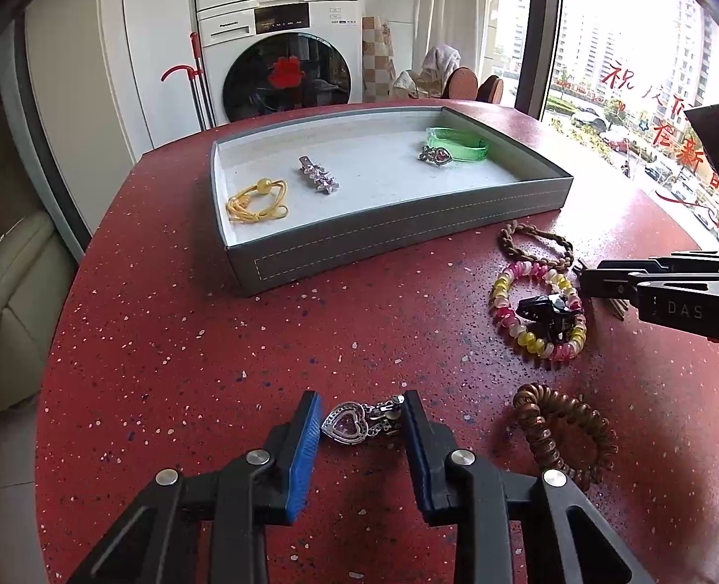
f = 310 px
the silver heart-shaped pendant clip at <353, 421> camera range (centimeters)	11.9
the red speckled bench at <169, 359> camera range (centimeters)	14.3
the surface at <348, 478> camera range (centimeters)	10.5
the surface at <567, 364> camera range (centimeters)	13.6
